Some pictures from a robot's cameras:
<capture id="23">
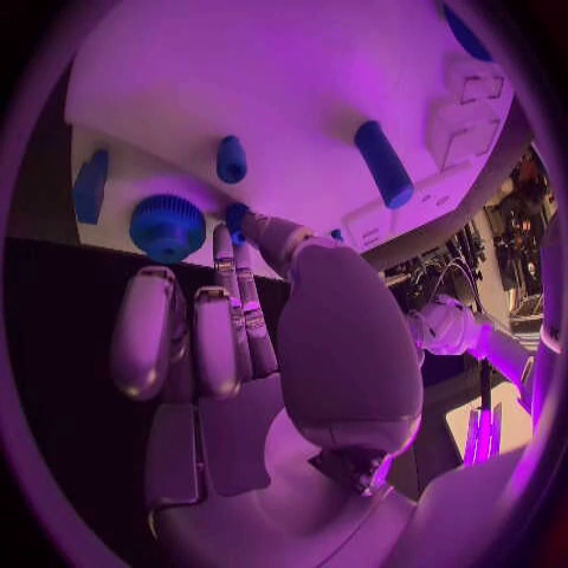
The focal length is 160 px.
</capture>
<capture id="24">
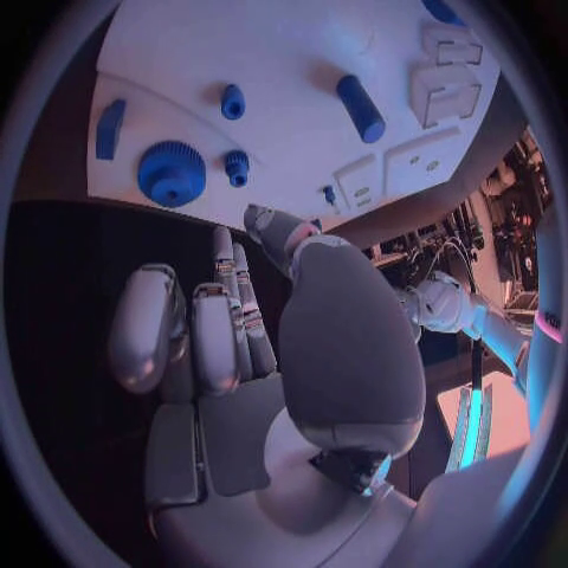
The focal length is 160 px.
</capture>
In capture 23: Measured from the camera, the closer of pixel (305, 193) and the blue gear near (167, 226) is the blue gear near (167, 226).
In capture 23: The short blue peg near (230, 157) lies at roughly 2.3 in from the camera.
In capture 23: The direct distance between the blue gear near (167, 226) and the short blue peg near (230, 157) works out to 2.6 in.
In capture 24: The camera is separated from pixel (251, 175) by 5.8 in.
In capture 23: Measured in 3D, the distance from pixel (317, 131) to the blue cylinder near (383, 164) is 1.4 in.
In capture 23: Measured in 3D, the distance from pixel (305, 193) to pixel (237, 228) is 2.3 in.
